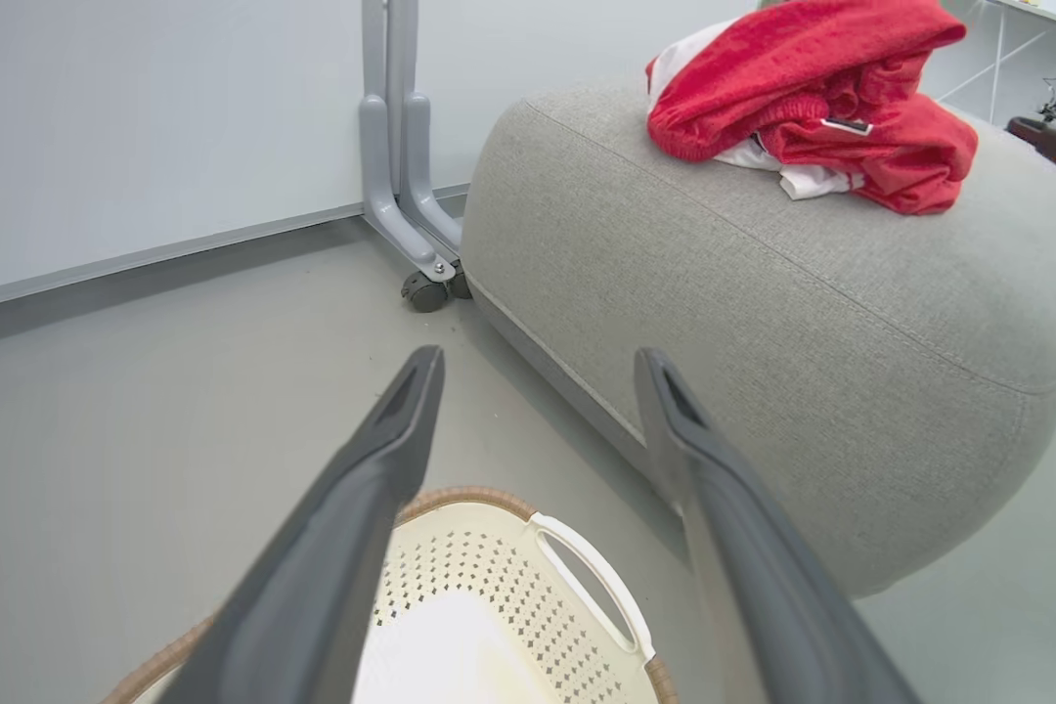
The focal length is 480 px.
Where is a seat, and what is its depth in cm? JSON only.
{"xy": [781, 294], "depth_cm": 33.9}
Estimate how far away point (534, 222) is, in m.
0.472
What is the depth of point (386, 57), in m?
0.627
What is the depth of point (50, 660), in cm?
33.9
